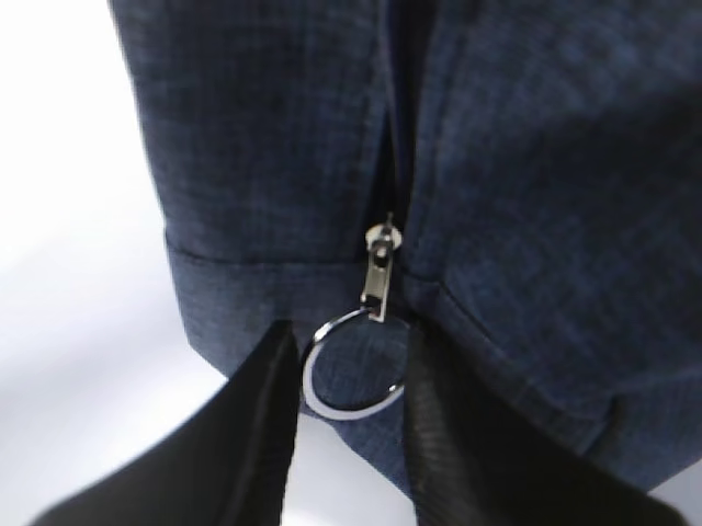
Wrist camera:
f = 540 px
Measure how far the surface at (352, 273) and the surface at (35, 319) are from each other. -> Best guess: 162 mm.
Camera-to-surface at (244, 248) range? -> Around 108 mm.
Which is farther out, the surface at (37, 215) or the surface at (35, 319)? -> The surface at (37, 215) is further.
Check whether the surface at (103, 391) lies at a greater depth than the surface at (352, 273). Yes or no? -> yes
